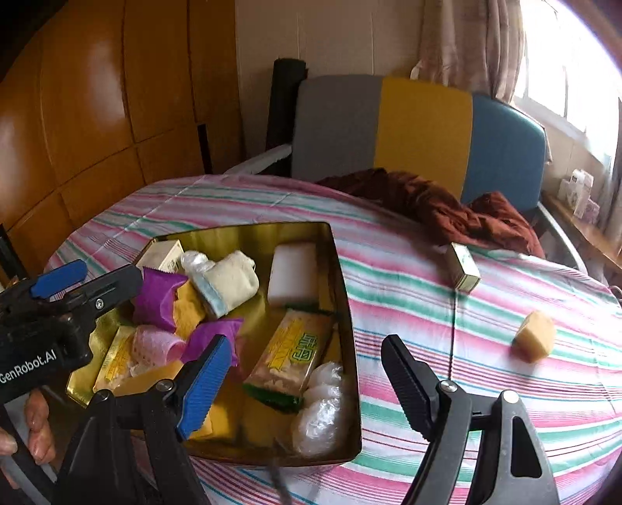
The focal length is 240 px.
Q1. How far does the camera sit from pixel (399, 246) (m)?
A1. roughly 0.357 m

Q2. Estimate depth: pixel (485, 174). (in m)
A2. roughly 0.674 m

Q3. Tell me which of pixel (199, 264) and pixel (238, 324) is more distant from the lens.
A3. pixel (199, 264)

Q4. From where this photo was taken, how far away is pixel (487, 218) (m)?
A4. roughly 0.363 m

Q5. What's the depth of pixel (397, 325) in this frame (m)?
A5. roughly 0.248 m

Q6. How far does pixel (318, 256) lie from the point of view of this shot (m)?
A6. roughly 0.319 m

